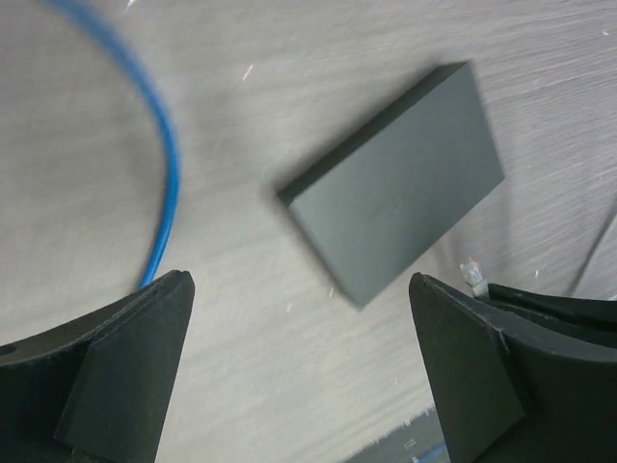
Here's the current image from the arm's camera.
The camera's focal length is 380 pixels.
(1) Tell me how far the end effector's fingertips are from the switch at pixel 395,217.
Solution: About 0.13 m.
